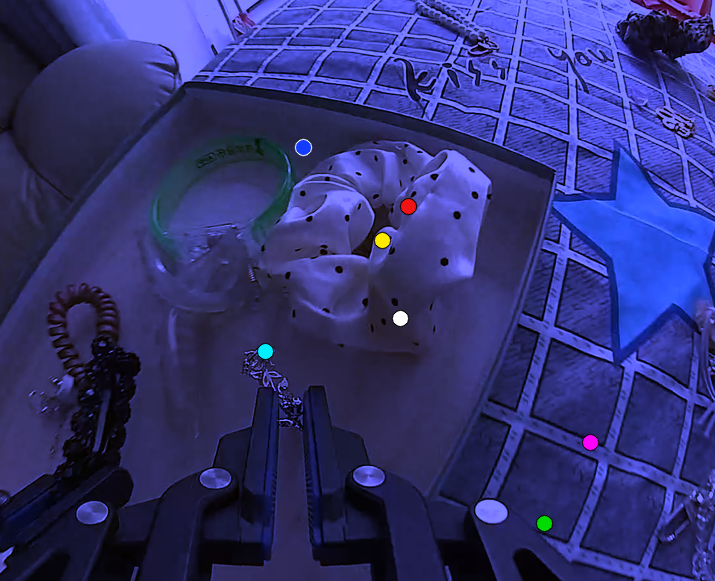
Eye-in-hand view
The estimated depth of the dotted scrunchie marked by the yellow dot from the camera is 4.8 inches.
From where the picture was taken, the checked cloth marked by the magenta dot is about 5.1 inches away.
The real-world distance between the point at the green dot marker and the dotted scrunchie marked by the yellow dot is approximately 4.7 inches.
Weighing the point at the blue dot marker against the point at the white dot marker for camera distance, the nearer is the point at the white dot marker.
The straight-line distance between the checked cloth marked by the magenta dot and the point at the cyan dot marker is 5.3 inches.
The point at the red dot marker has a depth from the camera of 4.7 inches.
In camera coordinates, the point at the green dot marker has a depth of 4.7 inches.
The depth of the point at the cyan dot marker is 6.0 inches.
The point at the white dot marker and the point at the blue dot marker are 4.5 inches apart.
